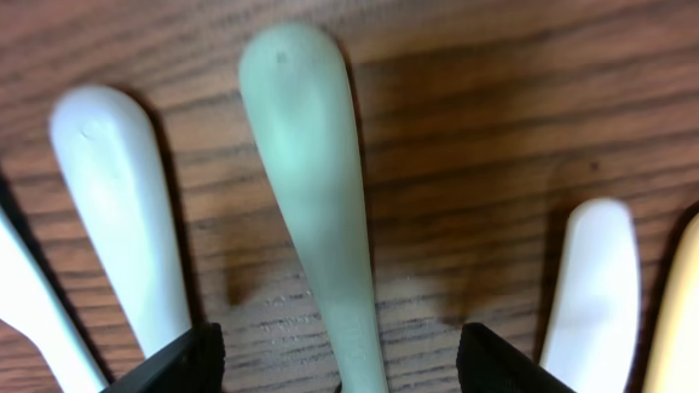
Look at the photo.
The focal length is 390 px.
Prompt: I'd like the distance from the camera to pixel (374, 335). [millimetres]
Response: 105

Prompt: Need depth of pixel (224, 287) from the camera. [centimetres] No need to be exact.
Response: 10

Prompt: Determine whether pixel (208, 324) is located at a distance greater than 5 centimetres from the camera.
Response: Yes.

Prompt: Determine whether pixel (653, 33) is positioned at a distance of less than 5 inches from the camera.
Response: Yes.

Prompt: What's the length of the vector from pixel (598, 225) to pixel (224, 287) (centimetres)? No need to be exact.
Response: 9

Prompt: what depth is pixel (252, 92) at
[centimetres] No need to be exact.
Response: 8

